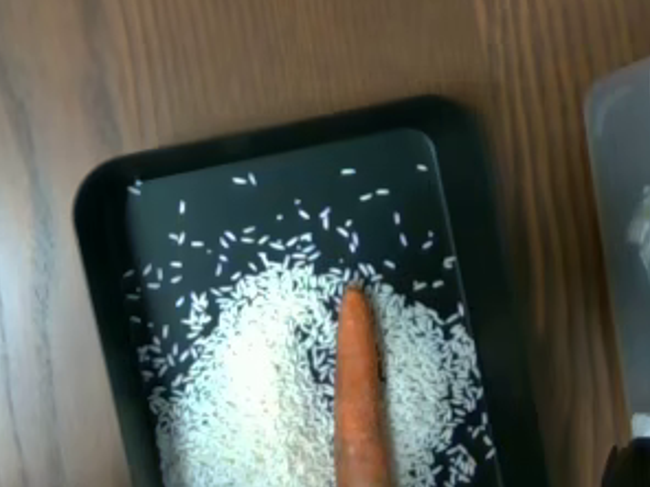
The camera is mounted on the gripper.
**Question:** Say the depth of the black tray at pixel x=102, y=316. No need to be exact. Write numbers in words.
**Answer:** thirteen inches

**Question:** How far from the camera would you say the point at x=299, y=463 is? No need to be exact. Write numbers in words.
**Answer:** fourteen inches

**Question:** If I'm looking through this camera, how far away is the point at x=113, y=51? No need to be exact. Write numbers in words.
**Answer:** thirteen inches

